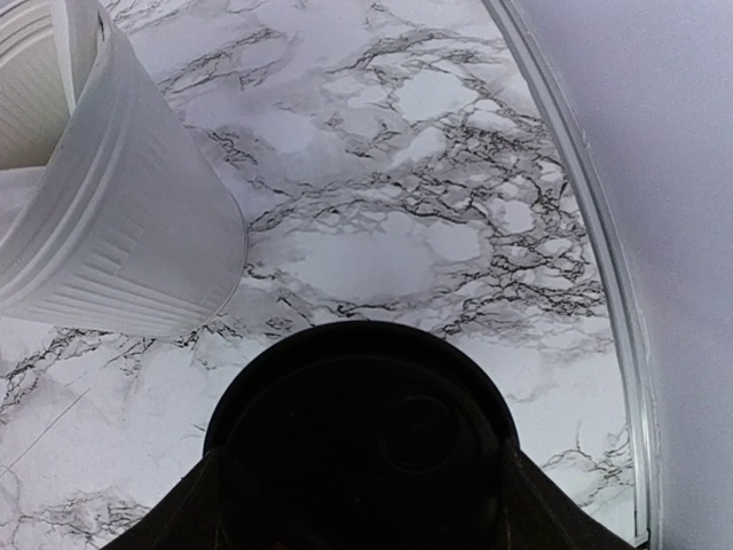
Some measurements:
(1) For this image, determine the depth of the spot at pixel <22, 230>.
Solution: 6.4 cm
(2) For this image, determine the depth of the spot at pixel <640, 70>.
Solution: 20.3 cm
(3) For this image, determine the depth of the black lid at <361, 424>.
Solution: 9.0 cm
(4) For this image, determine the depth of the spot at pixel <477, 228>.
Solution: 22.5 cm
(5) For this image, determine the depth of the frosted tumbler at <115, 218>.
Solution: 9.3 cm
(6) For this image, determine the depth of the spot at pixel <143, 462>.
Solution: 19.2 cm
